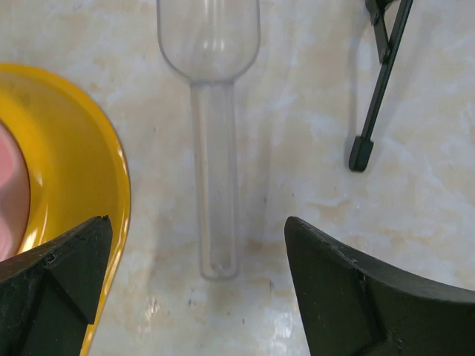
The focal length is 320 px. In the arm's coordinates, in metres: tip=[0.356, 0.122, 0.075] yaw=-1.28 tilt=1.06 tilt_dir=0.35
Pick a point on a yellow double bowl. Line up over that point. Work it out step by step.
Yellow double bowl: pixel (90, 156)
Where the gripper would land: (206, 229)
Error right in the picture ≈ -0.071 m
Error up in the picture ≈ 0.044 m
Picture right, in the arm's axes = (cos(yaw), sin(yaw)) = (cos(-1.28), sin(-1.28)) = (0.287, -0.958)
Picture up, in the arm's axes = (-sin(yaw), cos(yaw)) = (0.958, 0.287)
Move = error right × picture right + error up × picture up = -0.071 × (0.287, -0.958) + 0.044 × (0.958, 0.287) = (0.022, 0.081) m
Goal = tip + move = (0.356, 0.122) + (0.022, 0.081) = (0.378, 0.203) m
Distance to move = √(0.022² + 0.081²) = 0.084 m
Lined up before the move (within 0.02 m)? 0.084 ≥ 0.02, so no
